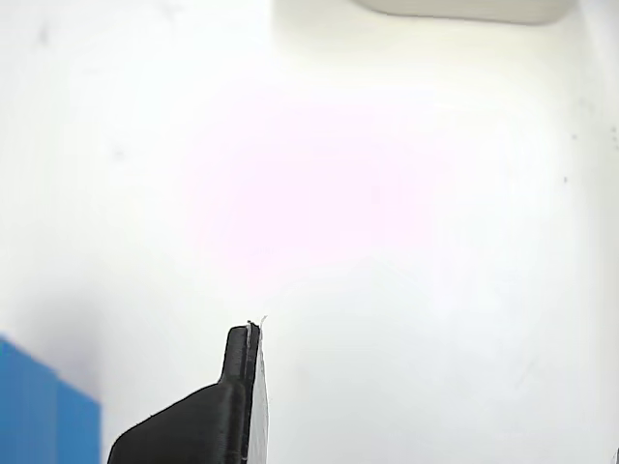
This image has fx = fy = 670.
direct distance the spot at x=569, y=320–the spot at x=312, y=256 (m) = 0.126
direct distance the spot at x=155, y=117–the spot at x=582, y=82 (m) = 0.243
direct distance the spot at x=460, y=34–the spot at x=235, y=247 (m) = 0.180
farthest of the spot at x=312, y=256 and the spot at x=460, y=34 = spot at x=460, y=34
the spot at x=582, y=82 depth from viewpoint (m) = 0.350
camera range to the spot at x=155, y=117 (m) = 0.350
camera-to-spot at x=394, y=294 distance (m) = 0.303
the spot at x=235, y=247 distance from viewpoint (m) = 0.316
